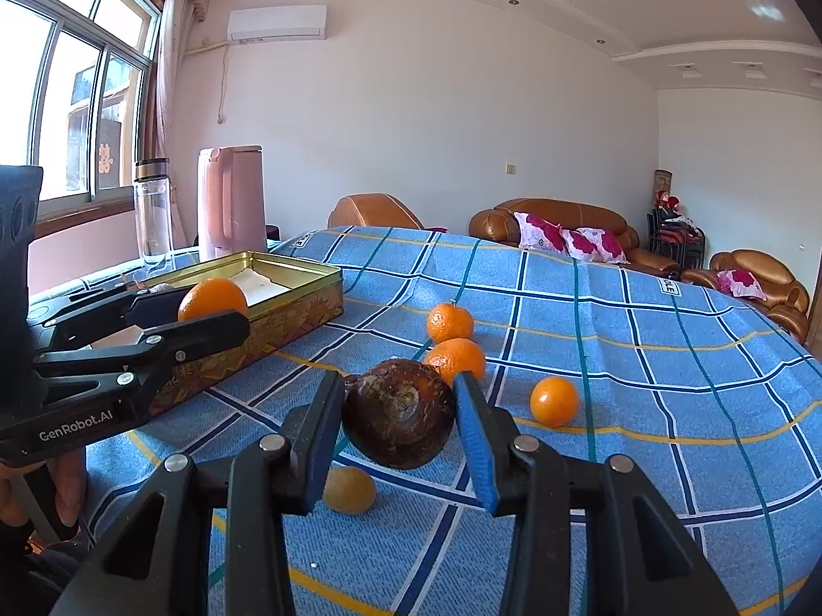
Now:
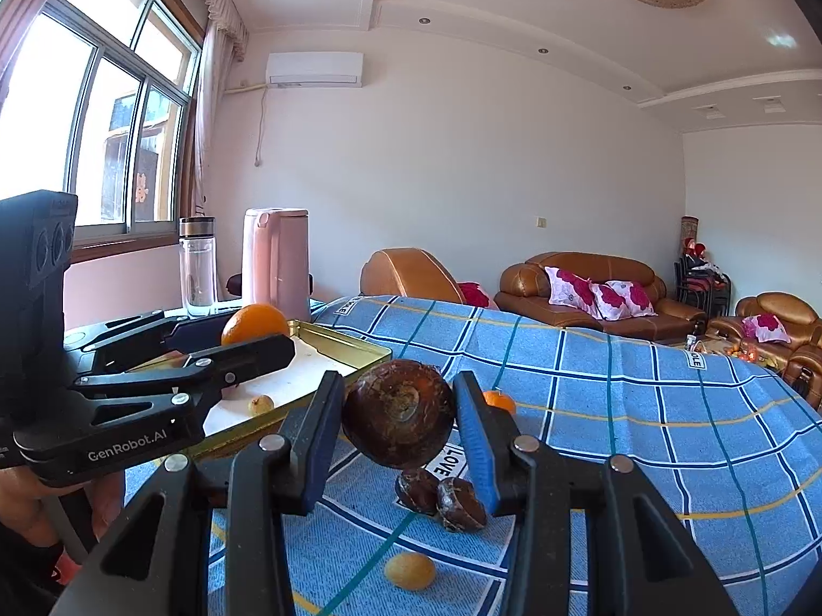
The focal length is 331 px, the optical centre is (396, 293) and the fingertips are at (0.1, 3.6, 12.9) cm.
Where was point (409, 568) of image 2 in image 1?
[342, 486]
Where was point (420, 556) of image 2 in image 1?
[356, 471]
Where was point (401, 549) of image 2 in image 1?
[338, 466]
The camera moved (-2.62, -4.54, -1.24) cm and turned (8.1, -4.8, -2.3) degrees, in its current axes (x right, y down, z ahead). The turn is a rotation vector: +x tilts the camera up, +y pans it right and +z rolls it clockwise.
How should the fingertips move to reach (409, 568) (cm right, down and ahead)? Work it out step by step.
Same point in image 1: (342, 486)
Lens distortion: too large to triangulate
Depth by eye ≈ 13.7 cm
Right of the camera ≈ 0.7 cm
Down from the camera ≈ 15.4 cm
From the fingertips = (right, down, depth) - fingertips = (0.7, 15.4, 13.7) - (0.1, 3.6, 12.9) = (0.6, 11.8, 0.8) cm
Would the fingertips close on that exact spot? no
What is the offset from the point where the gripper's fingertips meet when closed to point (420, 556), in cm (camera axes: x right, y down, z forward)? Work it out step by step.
Same point in image 1: (356, 471)
Lens distortion: too large to triangulate
Depth by eye ≈ 14.6 cm
Right of the camera ≈ 1.4 cm
Down from the camera ≈ 15.1 cm
From the fingertips = (right, down, depth) - fingertips = (1.4, 15.1, 14.6) - (0.1, 3.6, 12.9) = (1.3, 11.5, 1.7) cm
Would the fingertips close on that exact spot? no
